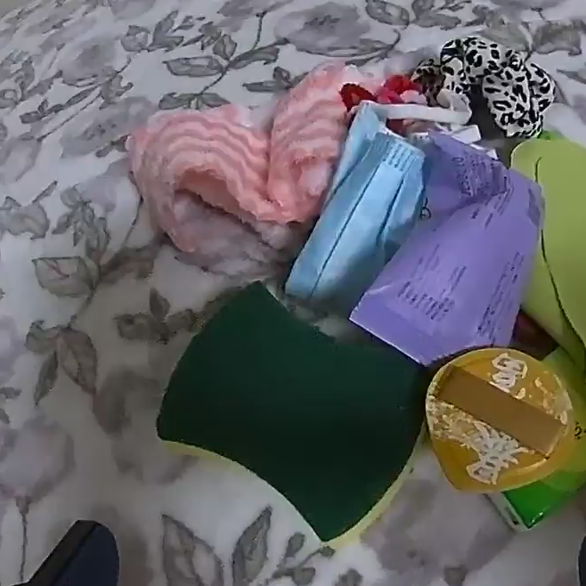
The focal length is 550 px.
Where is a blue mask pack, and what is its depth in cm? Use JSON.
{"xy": [374, 193], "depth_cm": 20.1}
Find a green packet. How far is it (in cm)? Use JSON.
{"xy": [533, 503], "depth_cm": 17.7}
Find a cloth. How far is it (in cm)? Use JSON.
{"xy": [211, 174], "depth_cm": 21.2}
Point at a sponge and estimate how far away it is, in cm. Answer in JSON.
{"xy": [320, 415], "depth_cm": 19.1}
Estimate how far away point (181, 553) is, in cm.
21.0
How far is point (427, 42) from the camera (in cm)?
31.0
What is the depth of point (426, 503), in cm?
20.4
